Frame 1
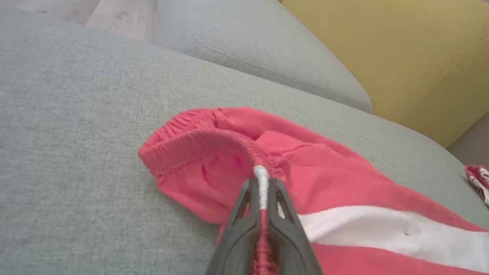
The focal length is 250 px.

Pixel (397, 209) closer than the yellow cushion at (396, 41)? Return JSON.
{"value": true}

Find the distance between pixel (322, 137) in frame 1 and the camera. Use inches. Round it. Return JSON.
{"value_in": 8}

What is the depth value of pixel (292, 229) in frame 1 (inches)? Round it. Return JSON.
{"value_in": 3}

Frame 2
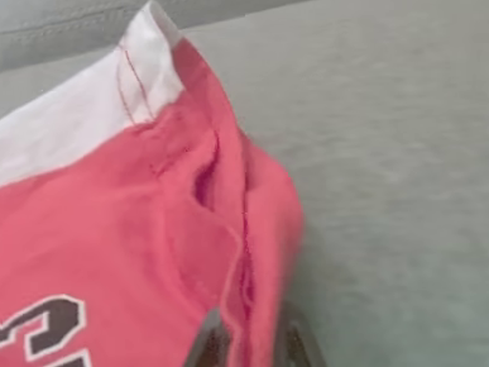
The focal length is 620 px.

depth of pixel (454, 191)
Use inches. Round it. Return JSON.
{"value_in": 6}

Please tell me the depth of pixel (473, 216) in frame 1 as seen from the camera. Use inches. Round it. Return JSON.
{"value_in": 12}

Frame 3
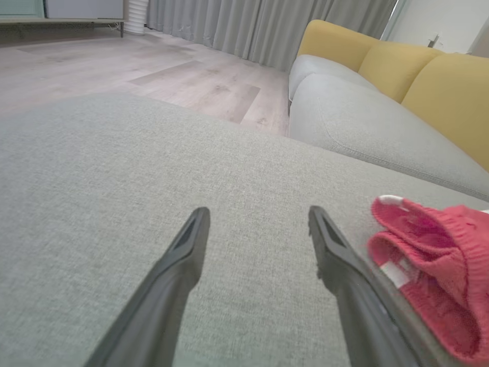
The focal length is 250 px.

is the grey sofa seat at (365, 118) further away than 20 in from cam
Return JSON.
{"value": true}

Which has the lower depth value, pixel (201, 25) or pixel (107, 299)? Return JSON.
{"value": "pixel (107, 299)"}

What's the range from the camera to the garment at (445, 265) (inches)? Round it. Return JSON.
{"value_in": 6}

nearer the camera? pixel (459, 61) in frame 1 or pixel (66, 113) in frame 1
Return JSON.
{"value": "pixel (66, 113) in frame 1"}

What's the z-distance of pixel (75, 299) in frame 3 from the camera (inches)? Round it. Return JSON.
{"value_in": 5}

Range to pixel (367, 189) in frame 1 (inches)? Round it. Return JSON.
{"value_in": 6}

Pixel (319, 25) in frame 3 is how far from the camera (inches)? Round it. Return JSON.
{"value_in": 95}

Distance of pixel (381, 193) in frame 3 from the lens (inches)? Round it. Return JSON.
{"value_in": 12}

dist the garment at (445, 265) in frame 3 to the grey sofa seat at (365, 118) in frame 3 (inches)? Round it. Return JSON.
{"value_in": 26}

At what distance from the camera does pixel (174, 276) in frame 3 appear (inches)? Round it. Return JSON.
{"value_in": 3}

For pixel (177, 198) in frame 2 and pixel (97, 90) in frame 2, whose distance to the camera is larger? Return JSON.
{"value": "pixel (97, 90) in frame 2"}

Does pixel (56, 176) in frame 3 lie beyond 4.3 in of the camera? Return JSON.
{"value": true}

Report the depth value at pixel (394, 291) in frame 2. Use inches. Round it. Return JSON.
{"value_in": 5}

